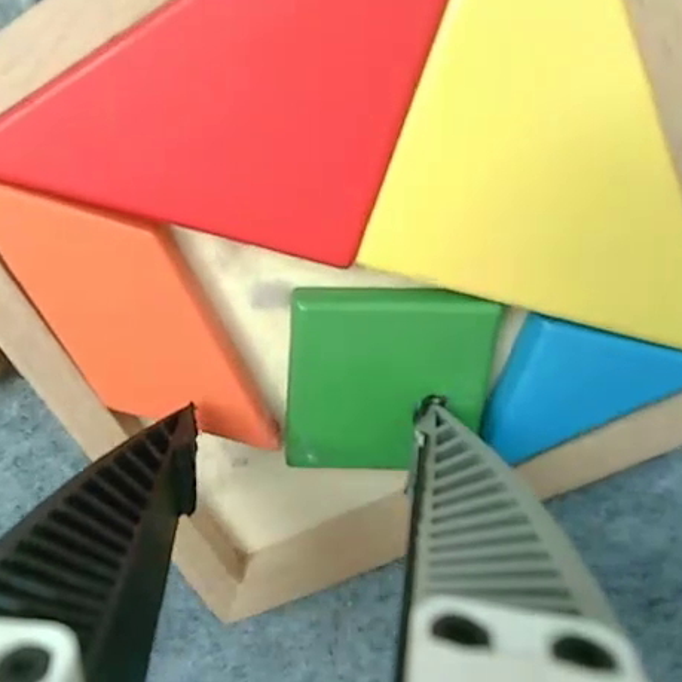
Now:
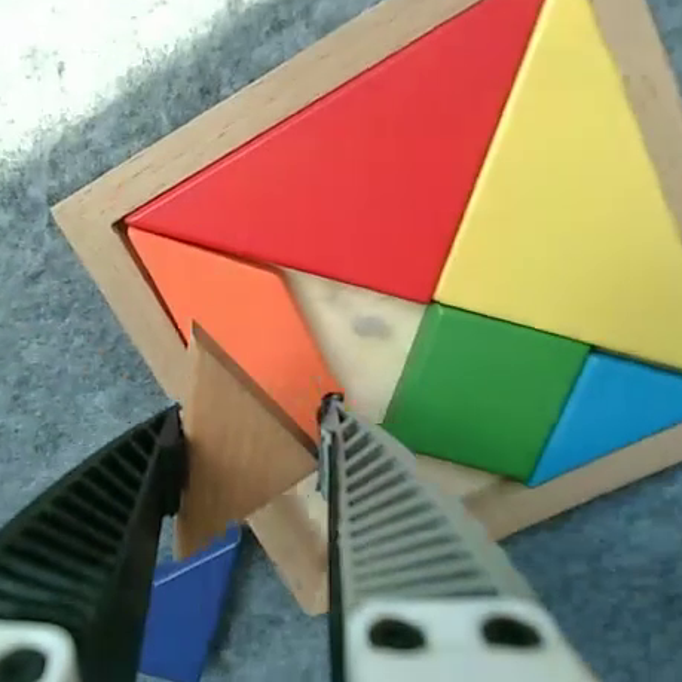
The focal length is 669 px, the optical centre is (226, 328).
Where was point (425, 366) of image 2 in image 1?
[350, 345]
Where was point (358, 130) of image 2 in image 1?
[248, 28]
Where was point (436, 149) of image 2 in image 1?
[357, 55]
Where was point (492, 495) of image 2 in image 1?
hidden
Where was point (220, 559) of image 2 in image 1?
hidden
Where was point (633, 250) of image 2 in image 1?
[627, 194]
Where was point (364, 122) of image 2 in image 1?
[256, 17]
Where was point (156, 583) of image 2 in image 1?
hidden
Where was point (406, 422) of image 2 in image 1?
[328, 412]
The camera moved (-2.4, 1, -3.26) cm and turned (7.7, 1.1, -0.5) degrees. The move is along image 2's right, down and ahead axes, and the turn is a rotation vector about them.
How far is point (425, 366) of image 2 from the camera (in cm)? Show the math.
In image 1: (350, 345)
Lens distortion: small
Corrected for the turn = (350, 345) rotated by (-7.7, -1.1, 0.5) degrees = (338, 437)
Parallax in x = 338 − 425 = -87 px
Pixels from centre = 338 − 226 = 112 px
Depth = (focal length × move right − pixels from centre × move ahead) ÷ parallax = (669 × (-2.4) − 112 × (-3.26)) ÷ (-87) = (-1605.6 − (-365.12)) ÷ (-87) = -1240.48 ÷ (-87) = 14.3 cm
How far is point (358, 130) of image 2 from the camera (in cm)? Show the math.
In image 1: (248, 28)
Lens distortion: small
Corrected for the turn = (248, 28) rotated by (-7.7, -1.1, 0.5) degrees = (236, 131)
Parallax in x = 236 − 358 = -122 px
Pixels from centre = 236 − 226 = 10 px
Depth = (focal length × move right − pixels from centre × move ahead) ÷ parallax = (669 × (-2.4) − 10 × (-3.26)) ÷ (-122) = (-1605.6 − (-32.6)) ÷ (-122) = -1573 ÷ (-122) = 12.9 cm
